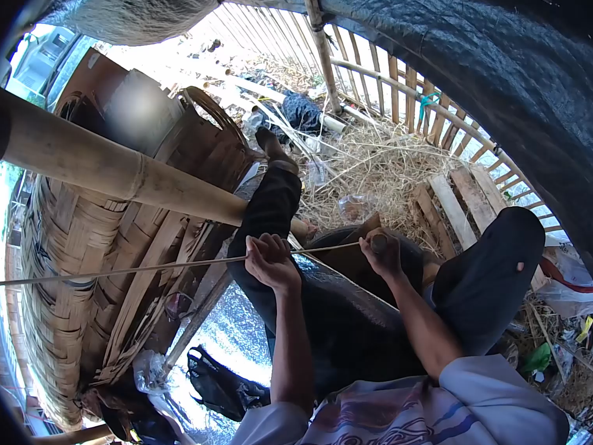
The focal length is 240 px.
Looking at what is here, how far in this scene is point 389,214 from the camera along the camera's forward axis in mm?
1019

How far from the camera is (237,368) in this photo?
0.651m

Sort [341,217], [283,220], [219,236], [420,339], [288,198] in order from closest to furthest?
[420,339] → [283,220] → [288,198] → [219,236] → [341,217]

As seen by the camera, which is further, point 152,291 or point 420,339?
point 152,291

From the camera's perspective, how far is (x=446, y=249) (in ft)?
2.545

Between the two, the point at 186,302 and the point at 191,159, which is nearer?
the point at 191,159

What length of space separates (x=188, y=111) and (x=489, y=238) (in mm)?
731

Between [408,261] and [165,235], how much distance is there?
0.758m

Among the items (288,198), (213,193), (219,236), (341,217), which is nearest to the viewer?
(213,193)

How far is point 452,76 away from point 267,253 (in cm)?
61.1

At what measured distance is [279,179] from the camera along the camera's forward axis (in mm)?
718

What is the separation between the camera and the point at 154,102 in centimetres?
82.4

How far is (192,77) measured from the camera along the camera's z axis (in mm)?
2039

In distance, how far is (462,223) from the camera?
731 millimetres

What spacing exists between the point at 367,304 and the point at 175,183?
524 millimetres

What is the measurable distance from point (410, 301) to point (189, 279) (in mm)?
717

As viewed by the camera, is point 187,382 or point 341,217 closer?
point 187,382

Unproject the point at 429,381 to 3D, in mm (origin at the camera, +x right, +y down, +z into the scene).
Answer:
(220, 282, 302)

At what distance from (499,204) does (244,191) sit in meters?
1.396

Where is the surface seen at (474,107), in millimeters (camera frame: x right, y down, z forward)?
(496, -341, 489)

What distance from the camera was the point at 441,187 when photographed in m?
0.808

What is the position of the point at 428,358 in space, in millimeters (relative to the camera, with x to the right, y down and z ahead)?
(222, 243, 324)

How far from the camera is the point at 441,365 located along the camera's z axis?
296 mm
